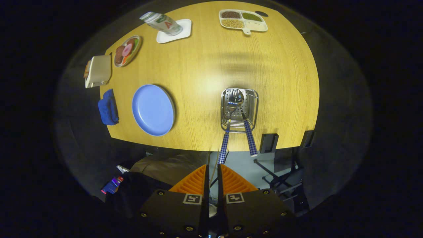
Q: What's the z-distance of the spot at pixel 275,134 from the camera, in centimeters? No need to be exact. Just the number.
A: 32
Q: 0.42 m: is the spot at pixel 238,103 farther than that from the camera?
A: Nope
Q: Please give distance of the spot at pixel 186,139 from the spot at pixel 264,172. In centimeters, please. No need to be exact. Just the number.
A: 141
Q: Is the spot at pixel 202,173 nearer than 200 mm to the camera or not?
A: Yep
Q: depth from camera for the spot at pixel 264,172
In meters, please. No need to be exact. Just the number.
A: 1.26
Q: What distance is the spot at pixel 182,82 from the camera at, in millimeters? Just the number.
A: 313
